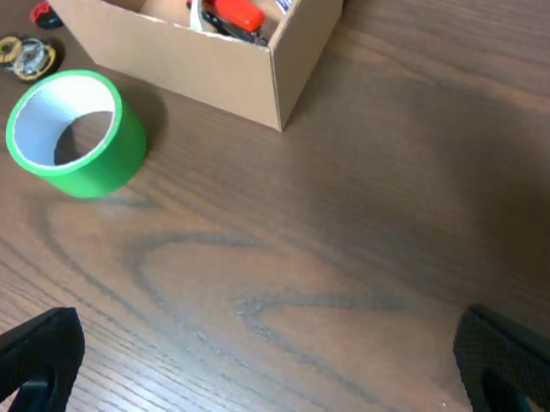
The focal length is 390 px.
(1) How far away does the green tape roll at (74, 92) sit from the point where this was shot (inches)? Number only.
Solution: 12.4
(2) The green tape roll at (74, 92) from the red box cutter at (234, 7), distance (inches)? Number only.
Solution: 5.8
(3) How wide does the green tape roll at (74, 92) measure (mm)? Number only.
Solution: 81
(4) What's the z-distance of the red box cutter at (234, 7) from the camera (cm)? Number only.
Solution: 31.8
